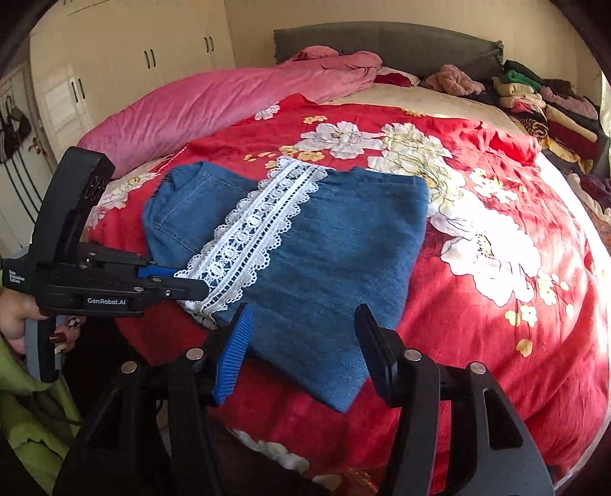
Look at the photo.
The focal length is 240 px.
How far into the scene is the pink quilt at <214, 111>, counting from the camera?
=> 55.5 cm
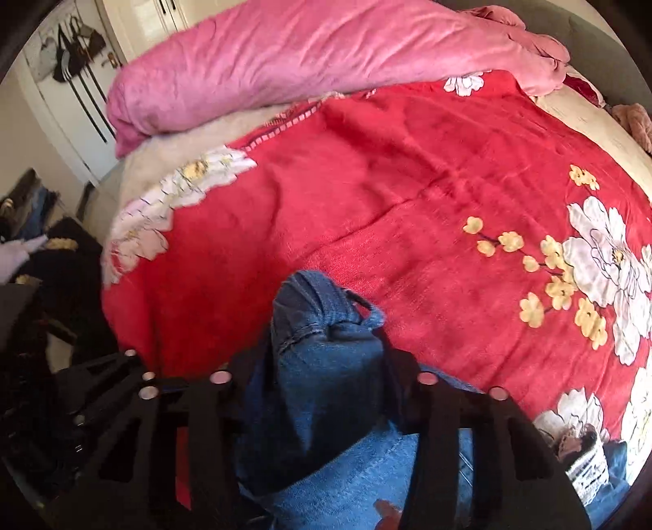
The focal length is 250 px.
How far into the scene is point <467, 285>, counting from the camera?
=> 14.1 cm
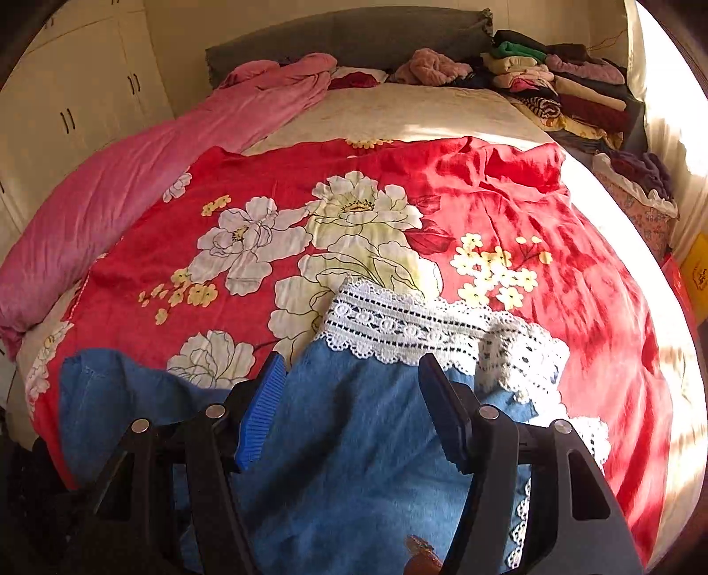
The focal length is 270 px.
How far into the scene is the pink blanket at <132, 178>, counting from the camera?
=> 42.1 cm
